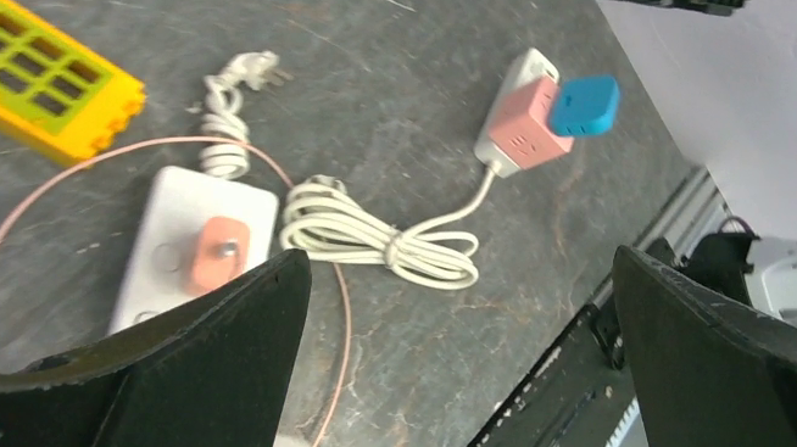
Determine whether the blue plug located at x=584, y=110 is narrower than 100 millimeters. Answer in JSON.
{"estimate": true}
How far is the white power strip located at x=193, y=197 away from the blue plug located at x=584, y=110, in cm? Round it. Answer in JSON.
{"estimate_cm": 32}
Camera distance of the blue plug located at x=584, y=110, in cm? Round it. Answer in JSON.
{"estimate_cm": 47}
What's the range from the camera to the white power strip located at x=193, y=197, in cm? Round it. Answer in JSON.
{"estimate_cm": 35}
